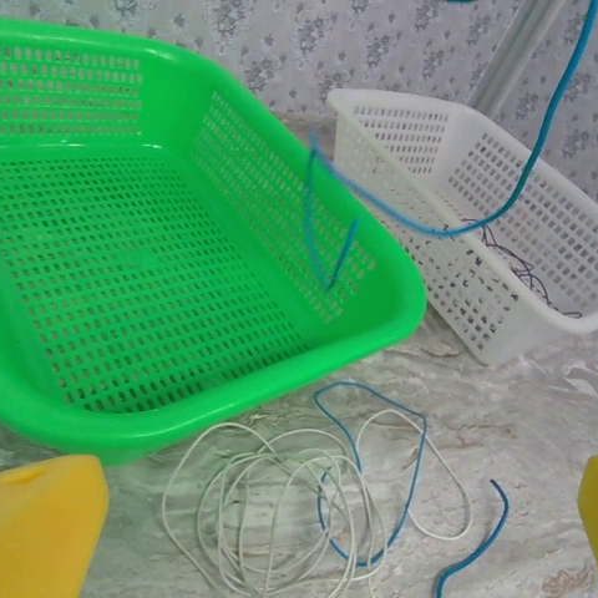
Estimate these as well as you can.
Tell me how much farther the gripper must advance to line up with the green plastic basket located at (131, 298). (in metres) 0.245 metres ahead.
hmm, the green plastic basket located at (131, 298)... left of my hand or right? Left.
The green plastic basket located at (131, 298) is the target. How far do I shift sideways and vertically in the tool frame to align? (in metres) Move the gripper 0.150 metres to the left and 0.078 metres down.
